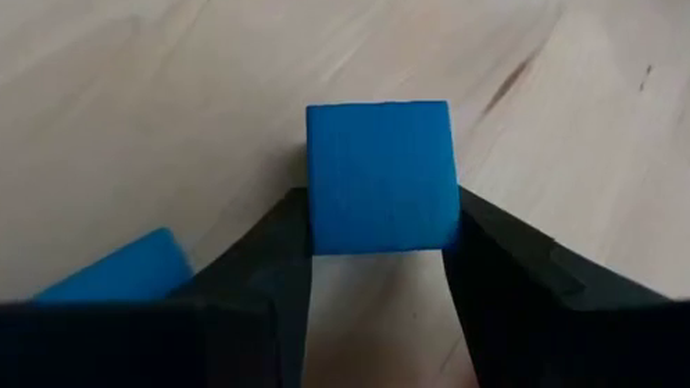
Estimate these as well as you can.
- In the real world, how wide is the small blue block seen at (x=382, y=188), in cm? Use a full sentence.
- For the small blue block seen at (x=382, y=188), the width is 2.9 cm.
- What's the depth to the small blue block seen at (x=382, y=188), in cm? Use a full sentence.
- Relative to the camera, the small blue block seen at (x=382, y=188) sits at a depth of 8.8 cm.
